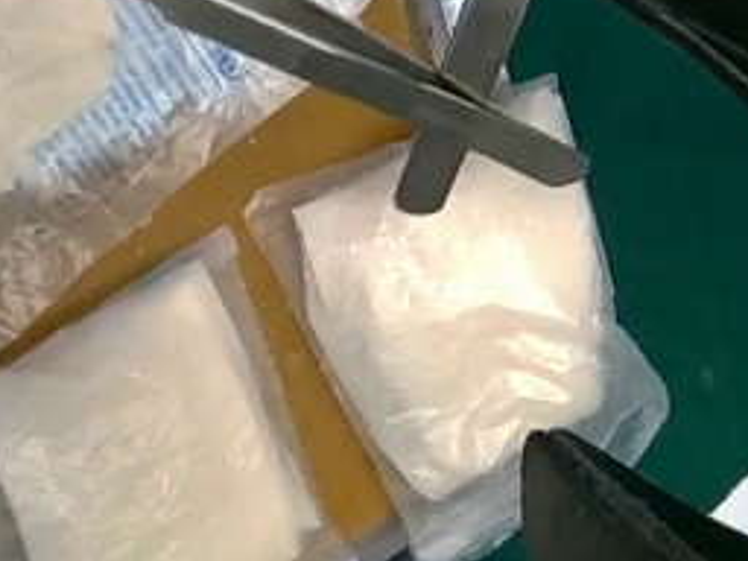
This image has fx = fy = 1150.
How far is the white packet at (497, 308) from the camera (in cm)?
32.2
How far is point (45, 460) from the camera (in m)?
0.267
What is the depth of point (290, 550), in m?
0.318
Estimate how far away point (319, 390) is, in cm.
32.5
